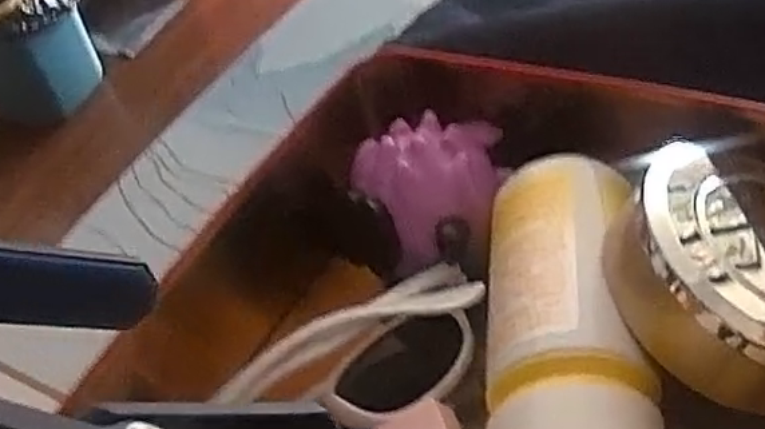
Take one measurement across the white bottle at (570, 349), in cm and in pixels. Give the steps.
Real size ≈ 3.9 cm
Opposite edges: (486, 347), (642, 351)
Size in the image = √((642 − 486)² + (351 − 347)²) = 156 px
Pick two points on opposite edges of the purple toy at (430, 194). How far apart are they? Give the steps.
Real size ≈ 4.5 cm
Opposite edges: (350, 176), (491, 208)
Size in the image = √((491 − 350)² + (208 − 176)²) = 145 px
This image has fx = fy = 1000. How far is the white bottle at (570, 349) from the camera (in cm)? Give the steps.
Distance from the camera = focal length × real size / size in the image = 1000 × 3.9 / 156 = 25.0 cm
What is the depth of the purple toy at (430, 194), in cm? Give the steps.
Distance from the camera = focal length × real size / size in the image = 1000 × 4.5 / 145 = 31.0 cm
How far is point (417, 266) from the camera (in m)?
0.29
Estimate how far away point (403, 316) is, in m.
0.28
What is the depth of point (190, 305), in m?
0.28
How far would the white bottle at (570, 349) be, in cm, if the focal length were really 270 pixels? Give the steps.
Distance from the camera = focal length × real size / size in the image = 270 × 3.9 / 156 = 6.8 cm
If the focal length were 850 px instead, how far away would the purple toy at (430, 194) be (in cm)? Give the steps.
Distance from the camera = focal length × real size / size in the image = 850 × 4.5 / 145 = 26.4 cm
